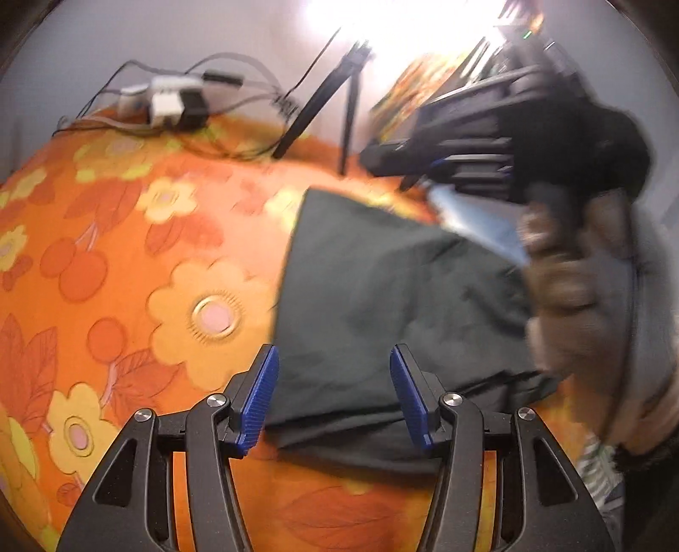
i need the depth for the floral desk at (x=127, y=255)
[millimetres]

155 millimetres

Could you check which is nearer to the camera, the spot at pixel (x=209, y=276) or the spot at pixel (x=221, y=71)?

the spot at pixel (x=209, y=276)

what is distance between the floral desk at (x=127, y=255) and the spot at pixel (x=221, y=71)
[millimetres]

320 millimetres

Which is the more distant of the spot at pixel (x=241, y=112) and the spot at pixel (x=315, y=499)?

the spot at pixel (x=241, y=112)

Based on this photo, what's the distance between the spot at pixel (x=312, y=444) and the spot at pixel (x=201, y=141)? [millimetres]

362 millimetres

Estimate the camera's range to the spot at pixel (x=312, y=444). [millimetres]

134 millimetres

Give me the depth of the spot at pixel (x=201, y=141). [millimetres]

281 millimetres

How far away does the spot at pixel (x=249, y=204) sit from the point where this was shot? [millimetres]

246 millimetres

